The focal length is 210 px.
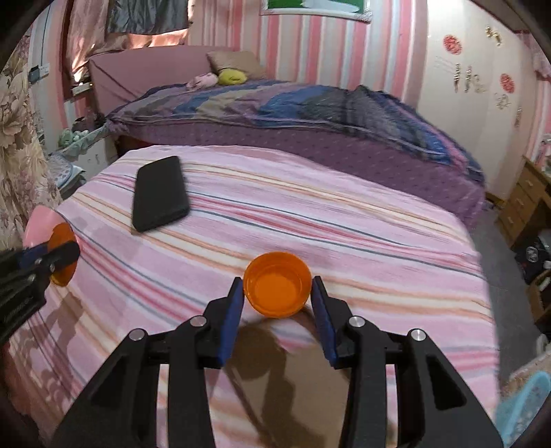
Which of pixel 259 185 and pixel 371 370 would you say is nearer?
pixel 371 370

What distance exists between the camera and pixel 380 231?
0.23 metres

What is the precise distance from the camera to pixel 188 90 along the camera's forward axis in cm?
120.0

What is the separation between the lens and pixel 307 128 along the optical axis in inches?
26.11

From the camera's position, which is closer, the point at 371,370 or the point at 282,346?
the point at 371,370

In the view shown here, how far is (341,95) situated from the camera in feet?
3.73

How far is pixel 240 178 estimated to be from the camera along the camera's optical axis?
0.29 m

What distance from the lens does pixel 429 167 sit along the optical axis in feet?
1.87

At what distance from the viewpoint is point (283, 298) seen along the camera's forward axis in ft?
0.38

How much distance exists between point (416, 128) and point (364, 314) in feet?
2.92

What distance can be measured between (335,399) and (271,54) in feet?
9.70

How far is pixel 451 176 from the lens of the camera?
1.794 ft

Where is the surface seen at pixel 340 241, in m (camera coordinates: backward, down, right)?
(-0.217, 0.016, 0.068)

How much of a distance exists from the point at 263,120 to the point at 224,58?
1.91m

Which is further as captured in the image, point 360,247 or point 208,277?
point 360,247

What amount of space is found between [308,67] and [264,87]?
134.9cm

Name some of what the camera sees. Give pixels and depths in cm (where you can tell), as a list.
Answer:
- blue basket (527, 406)
- orange bottle cap (277, 288): 11.9 cm
- peel (61, 234)

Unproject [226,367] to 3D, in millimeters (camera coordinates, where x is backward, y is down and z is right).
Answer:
(-124, 101, -36)
